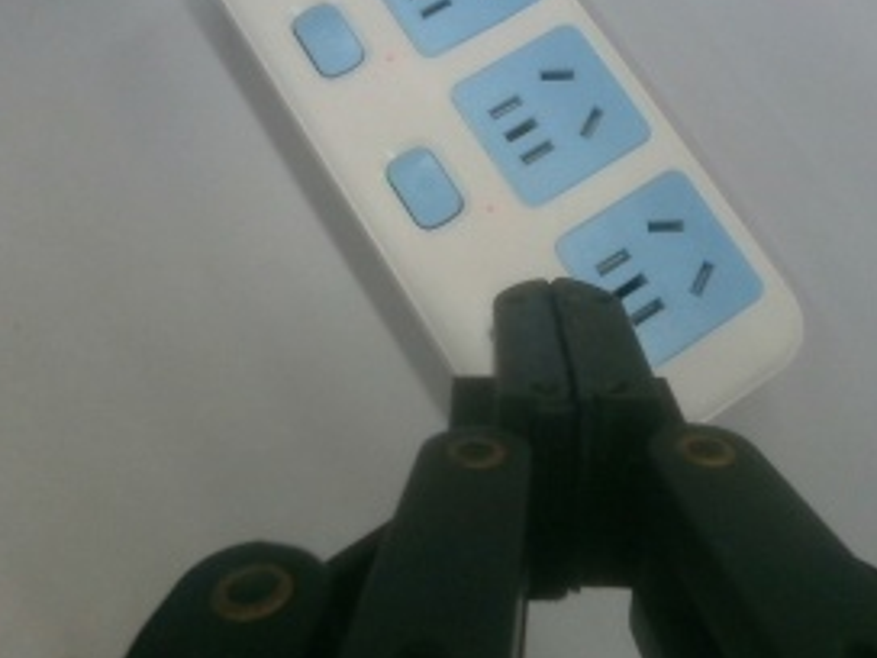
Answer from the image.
width of the blue switch @ (x=327, y=37) in scene = 1.2 centimeters.
distance from camera to the blue switch @ (x=327, y=37) = 16.0 centimeters.
